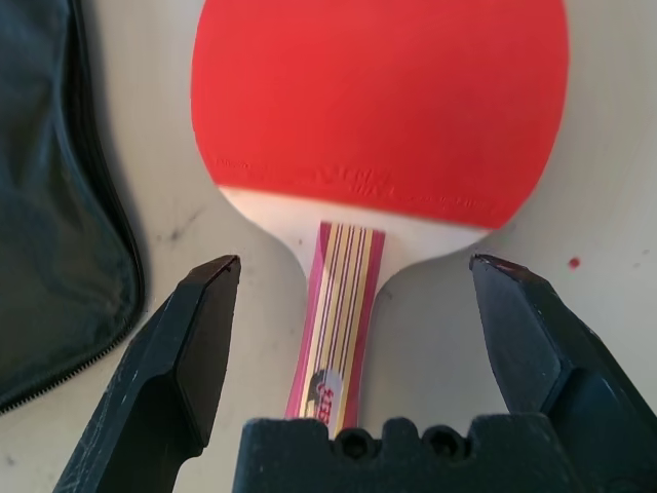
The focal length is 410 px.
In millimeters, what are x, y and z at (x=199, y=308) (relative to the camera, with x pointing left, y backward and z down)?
(27, -90, 14)

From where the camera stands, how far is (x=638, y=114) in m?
0.153

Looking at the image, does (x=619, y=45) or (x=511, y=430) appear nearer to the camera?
(x=511, y=430)

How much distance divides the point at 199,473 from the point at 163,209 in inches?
4.30

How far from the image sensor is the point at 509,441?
0.060 metres

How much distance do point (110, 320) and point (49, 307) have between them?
0.026m

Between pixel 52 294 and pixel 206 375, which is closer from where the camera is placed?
pixel 206 375

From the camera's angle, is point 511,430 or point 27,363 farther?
point 27,363

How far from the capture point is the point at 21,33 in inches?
6.86

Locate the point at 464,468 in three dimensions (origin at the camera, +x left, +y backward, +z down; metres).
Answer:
(-0.020, -0.057, 0.031)

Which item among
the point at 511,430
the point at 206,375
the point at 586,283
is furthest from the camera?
the point at 586,283

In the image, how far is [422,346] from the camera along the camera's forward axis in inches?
6.14

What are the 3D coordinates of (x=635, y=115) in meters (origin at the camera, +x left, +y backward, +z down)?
(-0.120, -0.154, -0.050)

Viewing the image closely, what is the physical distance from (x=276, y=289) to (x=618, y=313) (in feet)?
0.429

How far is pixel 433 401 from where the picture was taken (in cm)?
15.5

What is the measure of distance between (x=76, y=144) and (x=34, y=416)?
4.65 inches

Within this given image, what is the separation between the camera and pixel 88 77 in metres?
0.176

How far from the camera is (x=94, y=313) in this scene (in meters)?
0.167

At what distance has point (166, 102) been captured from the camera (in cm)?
17.0

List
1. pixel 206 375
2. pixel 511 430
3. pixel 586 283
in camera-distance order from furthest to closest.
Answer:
pixel 586 283
pixel 206 375
pixel 511 430

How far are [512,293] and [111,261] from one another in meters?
0.153

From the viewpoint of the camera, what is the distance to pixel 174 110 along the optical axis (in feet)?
0.556

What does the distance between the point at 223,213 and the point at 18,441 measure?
5.15 inches
